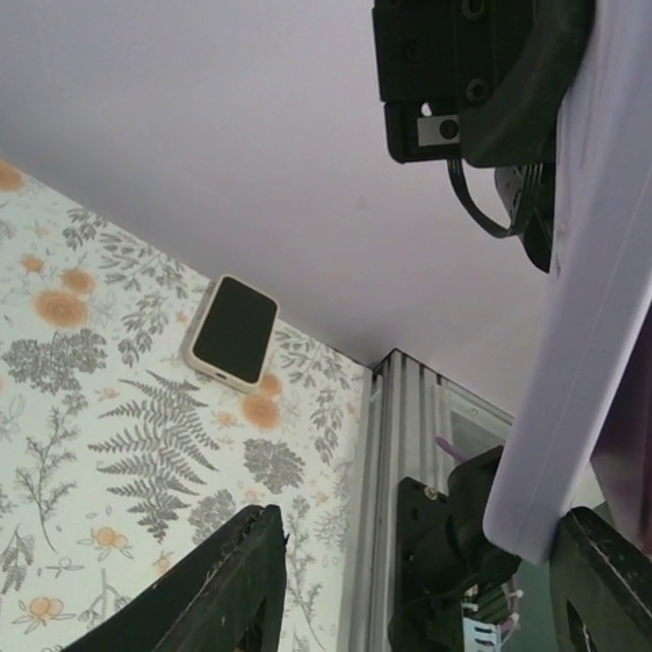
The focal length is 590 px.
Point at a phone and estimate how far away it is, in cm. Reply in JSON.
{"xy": [230, 332], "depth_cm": 59.9}
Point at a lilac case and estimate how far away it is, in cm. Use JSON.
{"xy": [643, 105], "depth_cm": 6.8}
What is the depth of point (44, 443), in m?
0.417
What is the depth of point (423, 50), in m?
0.168
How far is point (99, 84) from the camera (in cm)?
59.3
